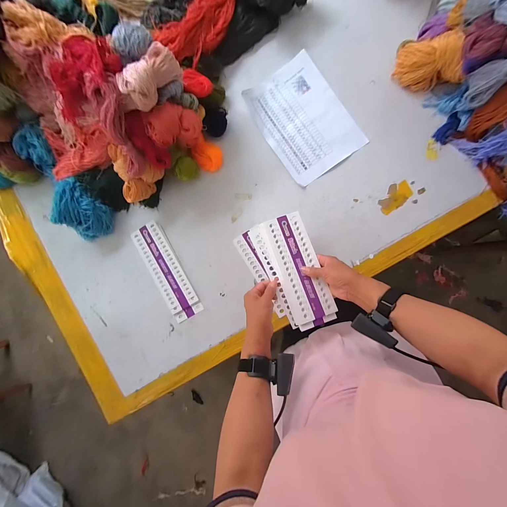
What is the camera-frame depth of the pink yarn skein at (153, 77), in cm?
46.5
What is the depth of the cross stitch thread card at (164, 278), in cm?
65.0
